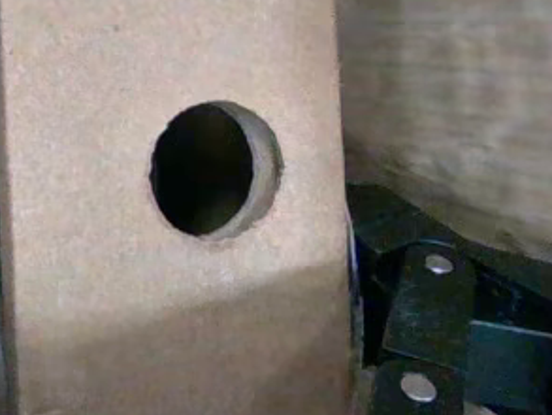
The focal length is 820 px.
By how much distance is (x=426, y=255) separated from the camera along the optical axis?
126mm

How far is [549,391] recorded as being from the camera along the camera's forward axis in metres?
0.124

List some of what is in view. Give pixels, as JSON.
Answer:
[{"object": "box", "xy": [138, 0]}]

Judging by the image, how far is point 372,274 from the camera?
126 mm

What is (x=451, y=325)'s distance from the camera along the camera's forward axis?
11.1cm
